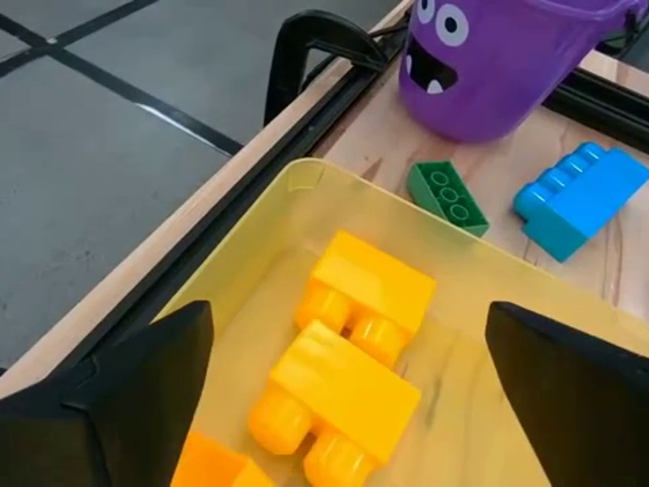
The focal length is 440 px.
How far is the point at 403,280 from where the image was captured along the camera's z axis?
23.9 centimetres

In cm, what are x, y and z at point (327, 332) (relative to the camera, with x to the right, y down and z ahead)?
(0.2, 4.2, 20.9)

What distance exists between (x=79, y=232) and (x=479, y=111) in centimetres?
112.0

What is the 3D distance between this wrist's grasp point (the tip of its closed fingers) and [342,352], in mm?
100

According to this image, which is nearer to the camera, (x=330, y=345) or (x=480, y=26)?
(x=330, y=345)

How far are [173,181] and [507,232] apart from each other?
1.173 metres

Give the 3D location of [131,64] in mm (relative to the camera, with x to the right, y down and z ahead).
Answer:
(-722, -671, 1620)

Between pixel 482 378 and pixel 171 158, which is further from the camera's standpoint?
pixel 171 158

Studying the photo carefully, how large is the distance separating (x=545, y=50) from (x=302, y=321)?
9.68 inches

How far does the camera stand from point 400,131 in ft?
1.210

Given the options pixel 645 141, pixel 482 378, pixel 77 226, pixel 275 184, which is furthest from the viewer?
pixel 77 226

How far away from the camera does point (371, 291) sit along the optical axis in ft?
0.755

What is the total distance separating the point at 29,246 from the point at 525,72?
120.0 cm

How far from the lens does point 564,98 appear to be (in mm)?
442

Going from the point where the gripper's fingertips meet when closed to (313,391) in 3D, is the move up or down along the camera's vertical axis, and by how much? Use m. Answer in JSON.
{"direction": "down", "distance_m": 0.045}

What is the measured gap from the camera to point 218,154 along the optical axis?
4.674 ft

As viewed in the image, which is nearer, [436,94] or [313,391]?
[313,391]

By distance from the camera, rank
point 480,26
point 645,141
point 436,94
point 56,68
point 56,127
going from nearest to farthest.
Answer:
1. point 480,26
2. point 436,94
3. point 645,141
4. point 56,127
5. point 56,68

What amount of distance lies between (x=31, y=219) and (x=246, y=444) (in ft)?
3.998

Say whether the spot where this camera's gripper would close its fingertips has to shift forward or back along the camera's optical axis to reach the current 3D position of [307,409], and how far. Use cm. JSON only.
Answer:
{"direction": "forward", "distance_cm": 7.9}

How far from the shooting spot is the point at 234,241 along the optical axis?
19.5 cm

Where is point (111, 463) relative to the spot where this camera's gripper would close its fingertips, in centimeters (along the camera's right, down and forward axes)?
(-3.9, 1.2, -4.7)

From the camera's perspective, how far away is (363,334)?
0.724 ft

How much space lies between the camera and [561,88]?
1.498ft

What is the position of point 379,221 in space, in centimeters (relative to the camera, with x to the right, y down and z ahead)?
(3.0, -1.2, 24.5)

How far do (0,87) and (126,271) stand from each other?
1626 millimetres

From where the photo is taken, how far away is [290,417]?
0.186 meters
